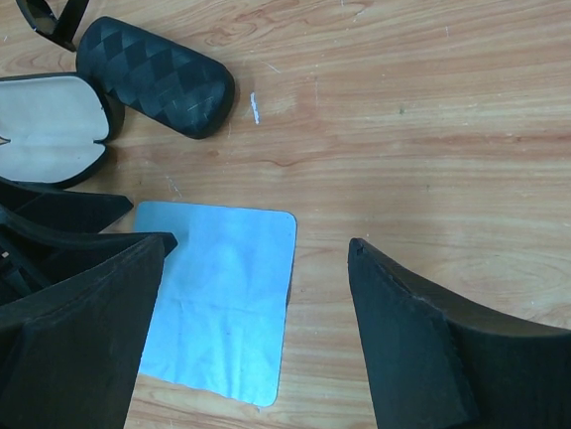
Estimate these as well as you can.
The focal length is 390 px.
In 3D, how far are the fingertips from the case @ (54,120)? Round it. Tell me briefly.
Around 0.30 m, I'd say.
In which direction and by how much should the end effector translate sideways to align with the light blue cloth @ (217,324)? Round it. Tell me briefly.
Something like 0.03 m left.
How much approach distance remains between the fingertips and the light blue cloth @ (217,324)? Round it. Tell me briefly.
0.03 m or so.
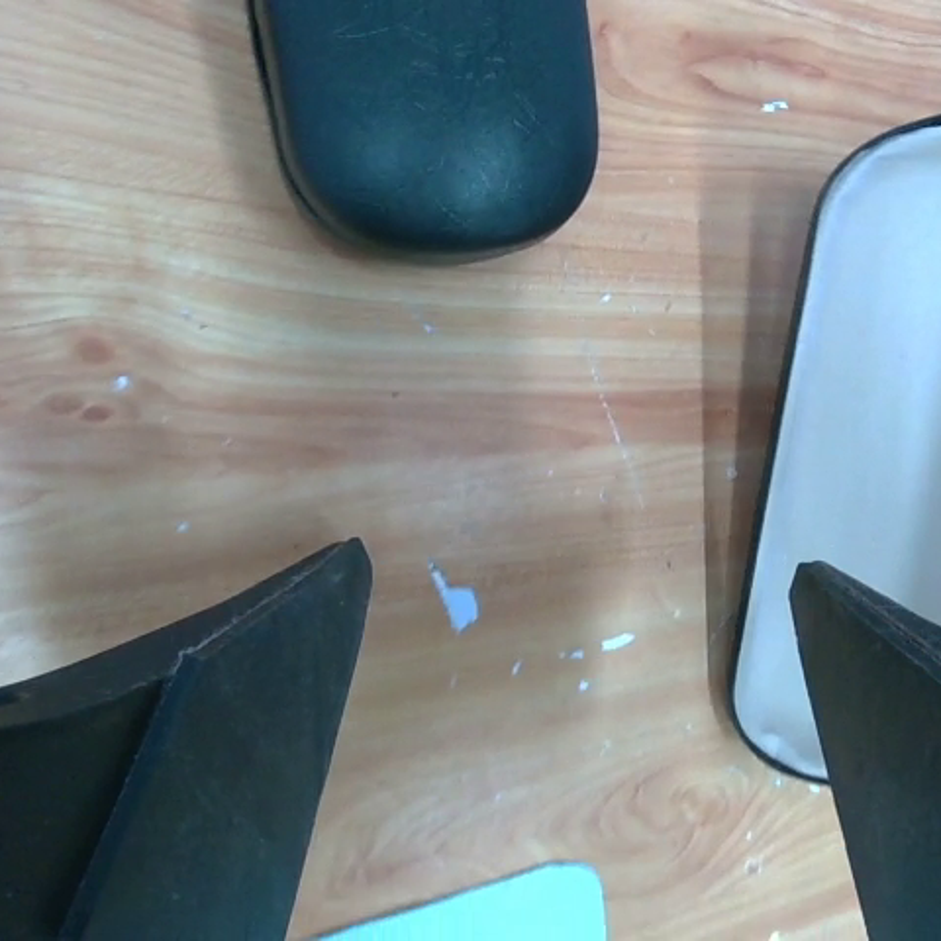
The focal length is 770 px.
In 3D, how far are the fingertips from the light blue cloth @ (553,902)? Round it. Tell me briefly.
Around 0.08 m, I'd say.
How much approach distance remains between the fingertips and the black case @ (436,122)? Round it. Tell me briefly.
0.05 m or so.
